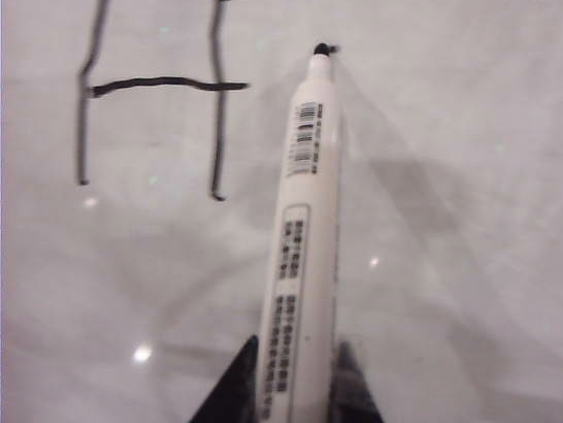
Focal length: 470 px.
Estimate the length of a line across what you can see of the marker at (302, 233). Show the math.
Actual size ≈ 1.4 cm
Edges: (275, 231), (337, 237)
Apparent size = √((337 - 275)² + (237 - 231)²) = 62 px
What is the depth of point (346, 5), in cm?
14.0
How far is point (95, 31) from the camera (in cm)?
16.3
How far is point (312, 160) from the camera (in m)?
0.113
